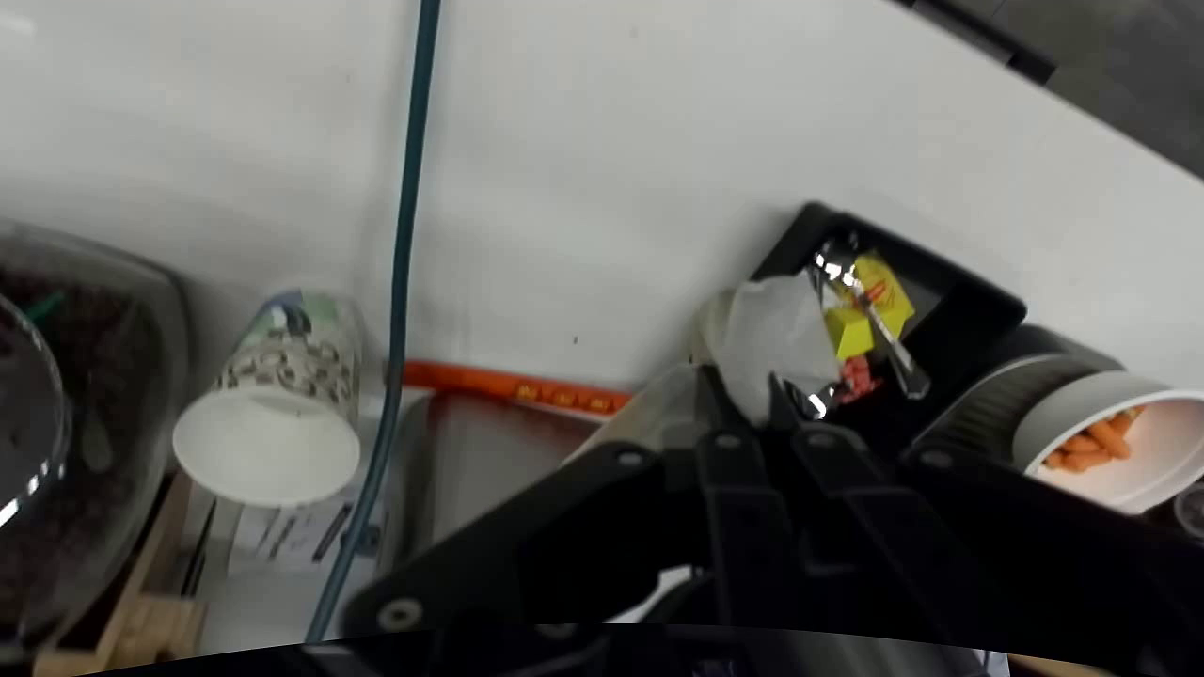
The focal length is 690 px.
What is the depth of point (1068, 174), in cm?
43.8
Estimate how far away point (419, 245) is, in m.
0.415
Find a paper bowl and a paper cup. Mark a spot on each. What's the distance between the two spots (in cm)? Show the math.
Paper bowl: at (1131, 485), depth ≈ 54.0 cm
Paper cup: at (265, 431), depth ≈ 36.2 cm
Difference across the image ≈ 59.2 cm
Depth difference = 54.0 − 36.2 = 17.8 cm
Total distance = √(difference across the image² + depth difference²) = √(59.2² + 17.8²) = 61.8 cm
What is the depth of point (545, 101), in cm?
36.9
